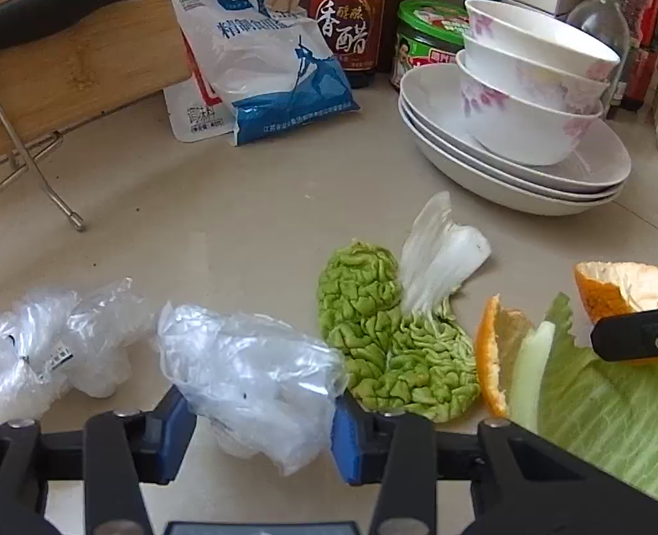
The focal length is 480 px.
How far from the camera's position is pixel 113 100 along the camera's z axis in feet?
0.828

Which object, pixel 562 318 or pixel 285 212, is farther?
pixel 285 212

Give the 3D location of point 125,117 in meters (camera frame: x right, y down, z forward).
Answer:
(-0.160, -0.121, 0.350)

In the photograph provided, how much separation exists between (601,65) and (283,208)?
0.218 metres

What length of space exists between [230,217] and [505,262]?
162 mm

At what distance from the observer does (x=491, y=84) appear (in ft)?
0.908

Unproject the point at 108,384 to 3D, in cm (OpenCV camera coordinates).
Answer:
(-8.3, 4.5, 16.7)

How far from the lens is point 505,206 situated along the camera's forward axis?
314mm

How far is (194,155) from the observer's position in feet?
1.035

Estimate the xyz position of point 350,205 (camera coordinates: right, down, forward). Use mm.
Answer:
(13, -37, 292)

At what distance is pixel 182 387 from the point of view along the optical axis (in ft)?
0.427

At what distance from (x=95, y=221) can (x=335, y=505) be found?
20.2cm

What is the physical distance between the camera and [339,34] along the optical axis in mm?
392

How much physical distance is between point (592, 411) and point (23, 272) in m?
0.290

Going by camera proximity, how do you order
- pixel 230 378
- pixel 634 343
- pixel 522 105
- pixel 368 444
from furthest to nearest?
pixel 522 105
pixel 634 343
pixel 230 378
pixel 368 444

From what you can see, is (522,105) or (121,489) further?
(522,105)

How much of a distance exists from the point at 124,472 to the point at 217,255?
0.182 m

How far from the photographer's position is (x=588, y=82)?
9.87 inches

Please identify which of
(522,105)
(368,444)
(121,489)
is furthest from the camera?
(522,105)

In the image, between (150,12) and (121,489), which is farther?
(150,12)

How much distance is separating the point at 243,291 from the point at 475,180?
0.156 m

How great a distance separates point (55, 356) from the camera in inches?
5.67

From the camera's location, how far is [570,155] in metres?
0.325
